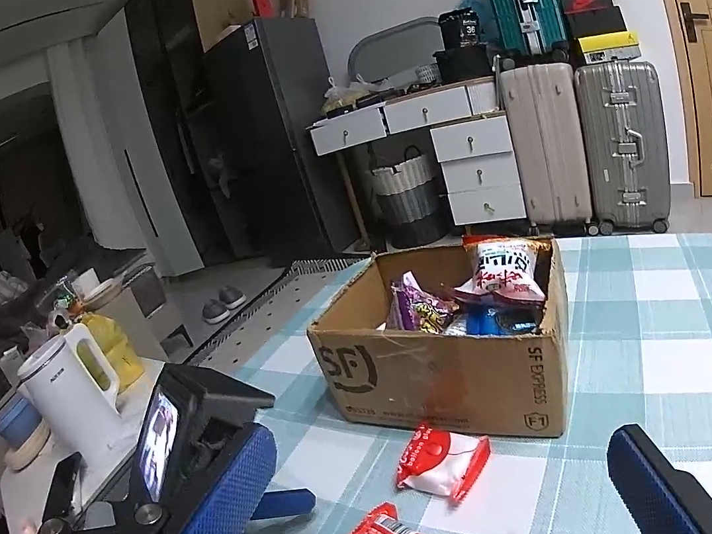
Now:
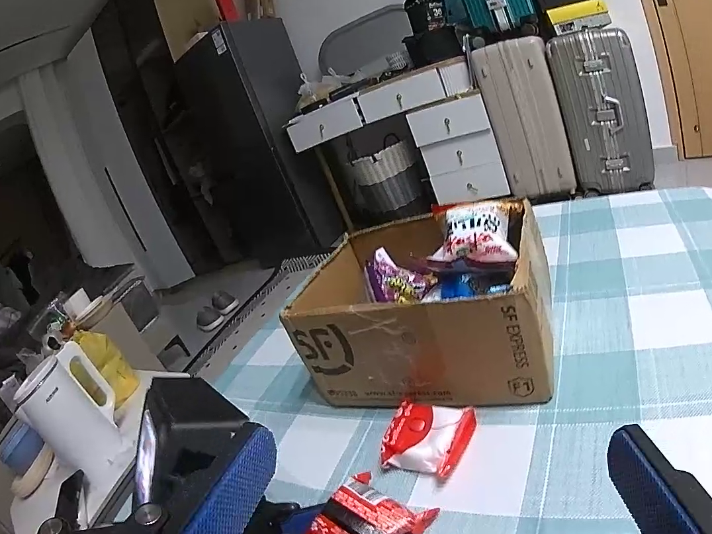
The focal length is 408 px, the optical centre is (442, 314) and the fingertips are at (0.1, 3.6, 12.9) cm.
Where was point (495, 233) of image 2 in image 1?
[524, 271]
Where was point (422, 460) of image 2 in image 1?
[437, 483]
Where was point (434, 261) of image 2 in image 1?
[463, 292]
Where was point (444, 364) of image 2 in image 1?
[464, 393]
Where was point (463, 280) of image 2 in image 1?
[489, 313]
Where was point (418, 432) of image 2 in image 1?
[435, 456]
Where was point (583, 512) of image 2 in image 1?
out of view
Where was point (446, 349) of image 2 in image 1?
[469, 380]
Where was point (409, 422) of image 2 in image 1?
[427, 446]
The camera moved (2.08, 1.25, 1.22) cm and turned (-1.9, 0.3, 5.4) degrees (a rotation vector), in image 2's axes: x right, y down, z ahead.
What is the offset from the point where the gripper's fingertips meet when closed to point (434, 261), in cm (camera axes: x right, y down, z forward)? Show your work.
Match in image 1: (463, 292)
Lens distortion: small
Corrected for the turn = (463, 292) rotated by (1.9, -0.3, -5.4) degrees = (458, 277)
Parallax in x = 458 − 434 = 24 px
Pixels from centre = 458 − 442 = 16 px
Depth = (focal length × move right − pixels from centre × move ahead) ÷ parallax = (408 × 2.08 − 16 × 1.22) ÷ 24 = (848.64 − 19.52) ÷ 24 = 829.12 ÷ 24 = 34.5 cm
Right of the camera = (x − centre x) × depth ÷ focal length = (434 − 442) × 34.5 ÷ 408 = -0.7 cm
Down from the camera = (y − centre y) × depth ÷ focal length = (261 − 314) × 34.5 ÷ 408 = -4.5 cm
Offset = (right, down, depth) − fingertips = (-0.7, -4.5, 34.5) − (0.1, 3.6, 12.9) = (-0.8, -8.1, 21.6) cm
Between the fingers? no
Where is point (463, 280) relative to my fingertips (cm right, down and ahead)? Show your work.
Match in image 1: (489, 313)
Lens distortion: small
Corrected for the turn = (489, 313) rotated by (1.9, -0.3, -5.4) degrees = (486, 295)
Parallax in x = 486 − 463 = 23 px
Pixels from centre = 486 − 442 = 44 px
Depth = (focal length × move right − pixels from centre × move ahead) ÷ parallax = (408 × 2.08 − 44 × 1.22) ÷ 23 = (848.64 − 53.68) ÷ 23 = 794.96 ÷ 23 = 34.6 cm
Right of the camera = (x − centre x) × depth ÷ focal length = (463 − 442) × 34.6 ÷ 408 = 1.8 cm
Down from the camera = (y − centre y) × depth ÷ focal length = (280 − 314) × 34.6 ÷ 408 = -2.9 cm
Offset = (right, down, depth) − fingertips = (1.8, -2.9, 34.6) − (0.1, 3.6, 12.9) = (1.7, -6.5, 21.7) cm
Between the fingers? no
